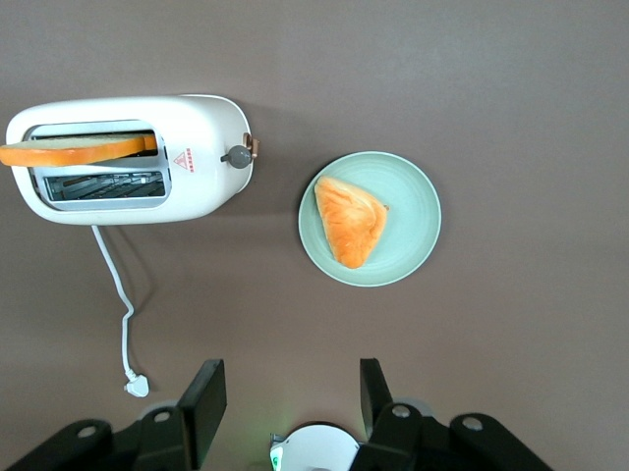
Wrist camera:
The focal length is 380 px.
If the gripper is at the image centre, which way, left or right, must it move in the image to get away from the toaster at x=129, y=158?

right

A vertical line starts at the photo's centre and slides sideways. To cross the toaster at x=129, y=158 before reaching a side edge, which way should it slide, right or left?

left

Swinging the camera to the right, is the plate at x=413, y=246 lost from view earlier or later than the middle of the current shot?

later

